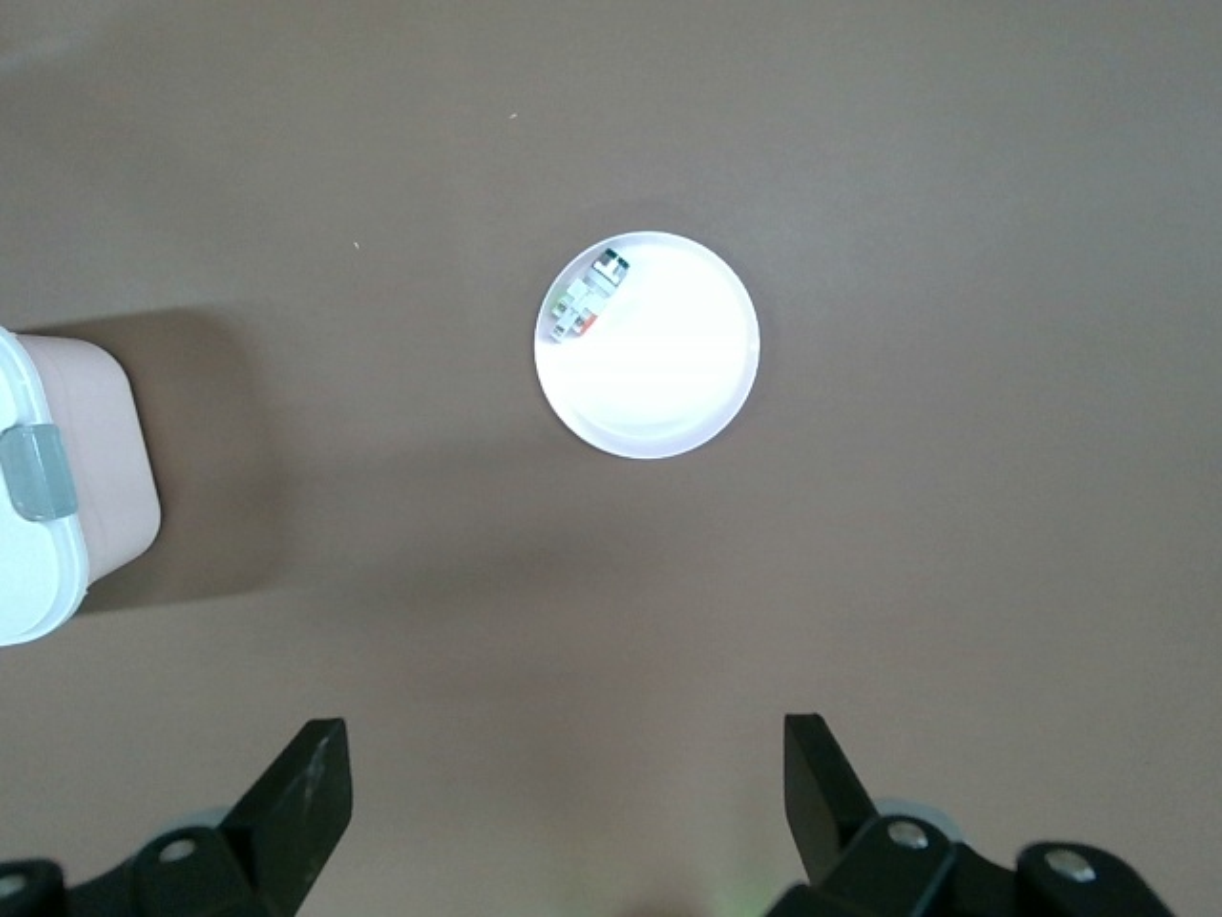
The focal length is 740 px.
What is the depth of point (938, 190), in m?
0.597
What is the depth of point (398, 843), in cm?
71.5
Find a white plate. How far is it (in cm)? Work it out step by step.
Location: (661, 363)
Opposite edges: (646, 232), (646, 459)
Apparent span = 459 - 232 = 227 px
True span ≈ 18.7 cm
Depth = focal length × true span / apparent span = 740 × 18.7 / 227 = 61.0 cm
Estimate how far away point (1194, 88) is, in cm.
57.9
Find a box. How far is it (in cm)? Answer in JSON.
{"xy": [39, 476], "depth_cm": 49.6}
